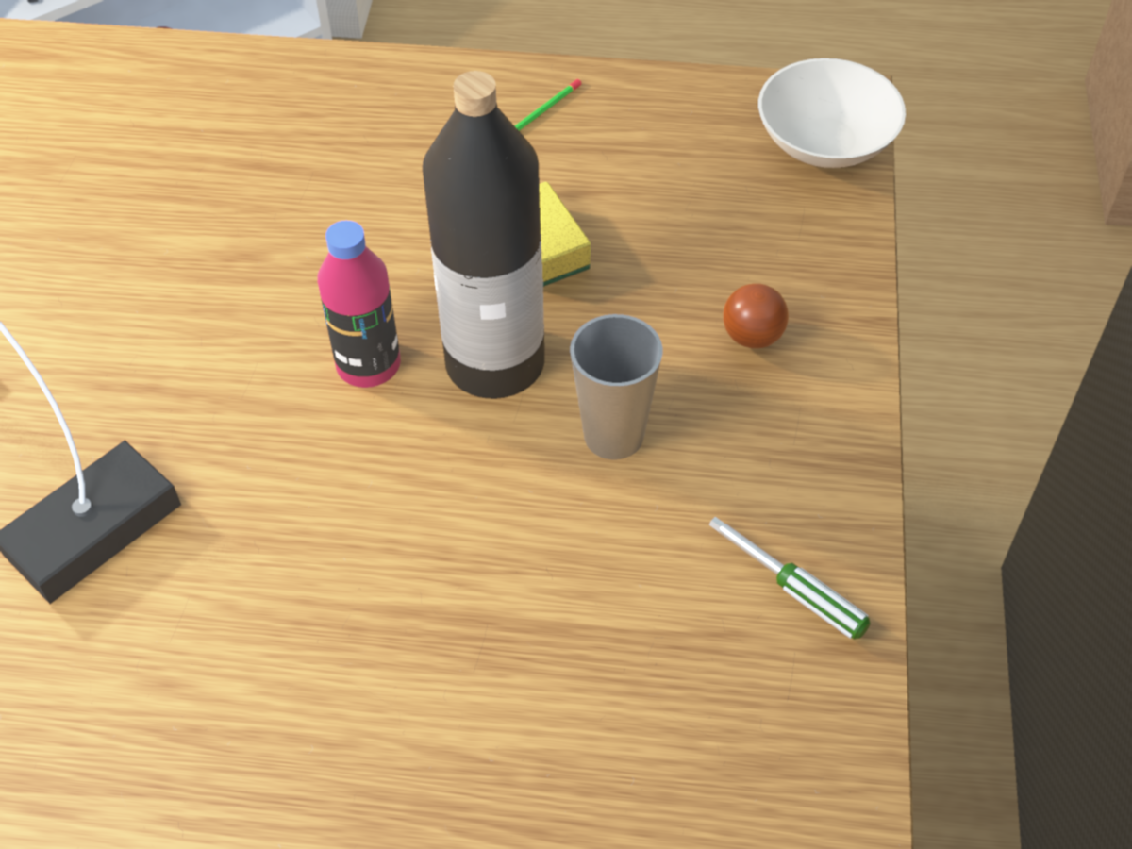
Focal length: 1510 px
Estimate depth: the ball at x=756, y=315.
A) 1.29 m B) 5.79 m C) 2.73 m
-> A)
Estimate depth: the surface at x=12, y=393.
A) 1.90 m B) 1.31 m
-> B)
Estimate depth: the cup at x=615, y=361.
A) 0.79 m B) 0.50 m C) 1.24 m
-> C)
Estimate depth: the pencil at x=548, y=104.
A) 0.85 m B) 1.51 m
-> B)
Estimate depth: the bottle at x=357, y=308.
A) 0.86 m B) 1.23 m
-> B)
